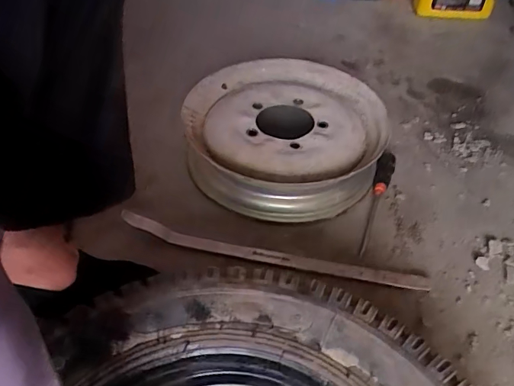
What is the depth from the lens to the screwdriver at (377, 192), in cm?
76.6
